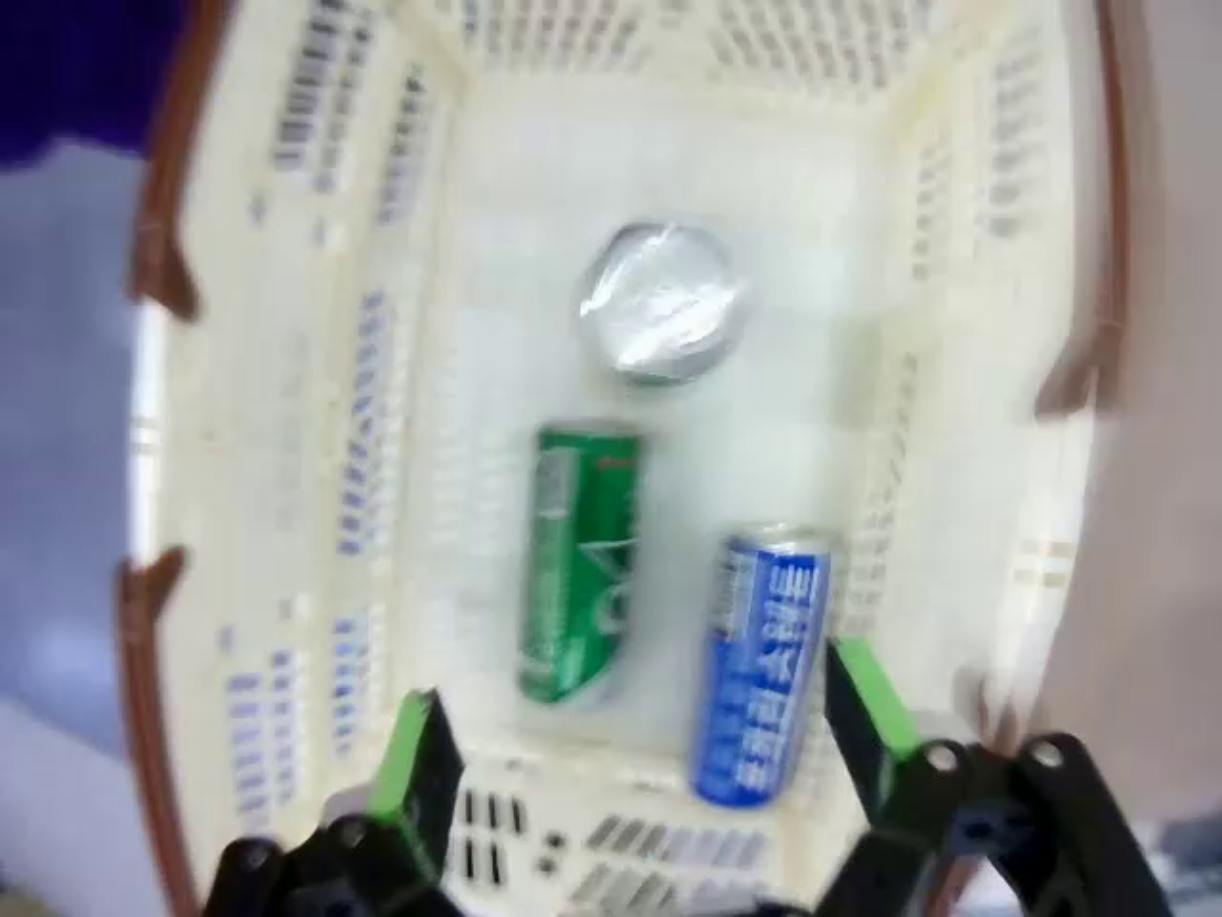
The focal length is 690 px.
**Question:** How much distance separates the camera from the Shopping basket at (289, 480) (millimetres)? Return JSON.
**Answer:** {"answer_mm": 243}

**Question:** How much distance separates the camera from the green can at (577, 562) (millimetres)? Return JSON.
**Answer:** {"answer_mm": 300}

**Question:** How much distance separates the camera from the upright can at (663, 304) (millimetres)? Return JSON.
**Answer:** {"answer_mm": 204}

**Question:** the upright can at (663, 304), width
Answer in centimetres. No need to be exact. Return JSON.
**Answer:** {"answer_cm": 5}

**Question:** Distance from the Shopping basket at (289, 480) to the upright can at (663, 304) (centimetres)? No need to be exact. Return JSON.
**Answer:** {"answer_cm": 15}

